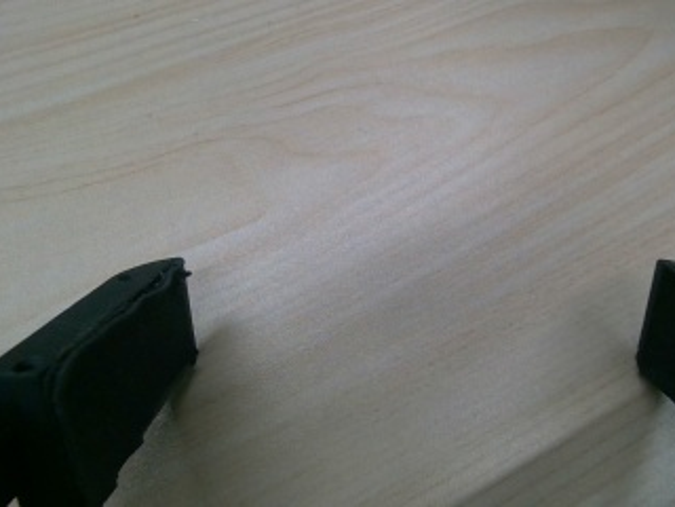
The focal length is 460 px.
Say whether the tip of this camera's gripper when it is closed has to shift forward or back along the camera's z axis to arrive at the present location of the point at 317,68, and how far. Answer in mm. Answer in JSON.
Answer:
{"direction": "forward", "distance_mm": 22}

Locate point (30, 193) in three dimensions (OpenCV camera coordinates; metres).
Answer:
(-0.077, -0.015, 0.122)

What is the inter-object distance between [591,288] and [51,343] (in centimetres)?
10.2

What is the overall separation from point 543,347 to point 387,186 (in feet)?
0.172

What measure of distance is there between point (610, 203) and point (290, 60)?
0.318ft

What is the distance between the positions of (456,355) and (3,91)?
14.4cm

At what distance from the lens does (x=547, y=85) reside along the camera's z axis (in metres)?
0.126

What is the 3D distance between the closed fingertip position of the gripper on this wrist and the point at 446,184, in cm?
2.6

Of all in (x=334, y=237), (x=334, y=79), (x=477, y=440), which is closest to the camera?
(x=477, y=440)

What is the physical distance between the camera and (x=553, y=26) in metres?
0.136

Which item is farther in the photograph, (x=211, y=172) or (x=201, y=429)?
(x=211, y=172)

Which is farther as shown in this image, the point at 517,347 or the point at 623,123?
the point at 623,123

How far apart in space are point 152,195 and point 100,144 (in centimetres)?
2.4

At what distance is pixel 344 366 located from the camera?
9.6 centimetres

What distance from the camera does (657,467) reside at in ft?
0.272

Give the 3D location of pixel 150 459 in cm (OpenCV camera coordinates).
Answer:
(-3.6, 4.0, 9.2)

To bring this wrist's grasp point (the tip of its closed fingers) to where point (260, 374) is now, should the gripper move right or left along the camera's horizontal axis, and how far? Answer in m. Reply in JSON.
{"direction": "left", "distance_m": 0.035}

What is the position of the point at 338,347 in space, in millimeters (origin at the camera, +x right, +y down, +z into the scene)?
(0, 20, 98)

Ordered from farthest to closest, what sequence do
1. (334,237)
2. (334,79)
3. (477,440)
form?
(334,79)
(334,237)
(477,440)

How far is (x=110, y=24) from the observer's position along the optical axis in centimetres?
14.8

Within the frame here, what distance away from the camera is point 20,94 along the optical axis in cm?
13.7

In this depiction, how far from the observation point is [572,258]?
0.337ft

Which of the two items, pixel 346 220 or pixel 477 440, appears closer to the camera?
pixel 477 440

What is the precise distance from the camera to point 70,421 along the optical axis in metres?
0.061

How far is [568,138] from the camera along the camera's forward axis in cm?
11.8

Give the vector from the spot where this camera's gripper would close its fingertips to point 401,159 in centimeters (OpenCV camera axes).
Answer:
(-0.2, -3.2, 0.6)

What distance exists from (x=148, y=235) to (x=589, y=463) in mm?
108
